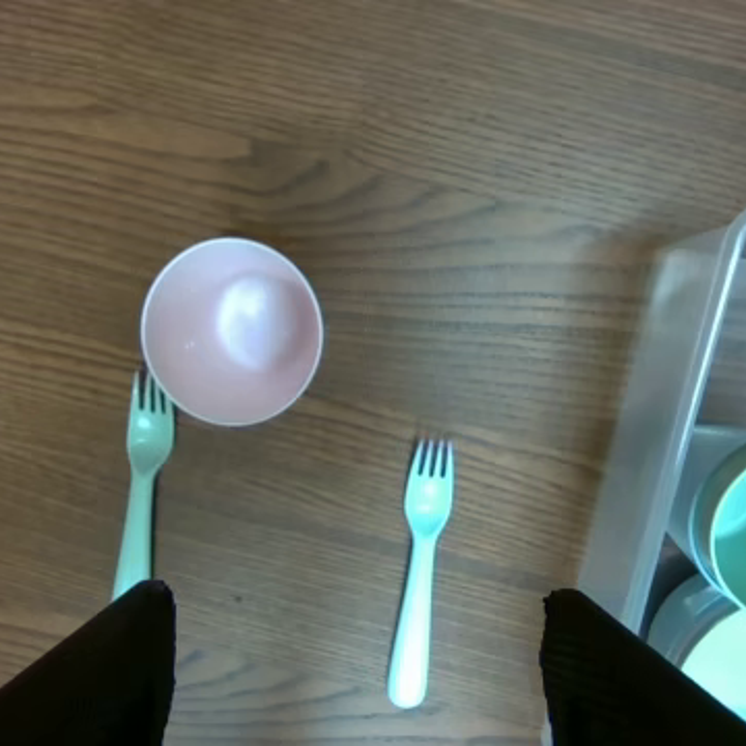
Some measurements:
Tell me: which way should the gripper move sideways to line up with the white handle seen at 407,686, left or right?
Right

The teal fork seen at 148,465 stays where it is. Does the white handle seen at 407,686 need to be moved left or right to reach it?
Left

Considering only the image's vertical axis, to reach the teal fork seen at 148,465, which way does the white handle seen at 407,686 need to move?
Up

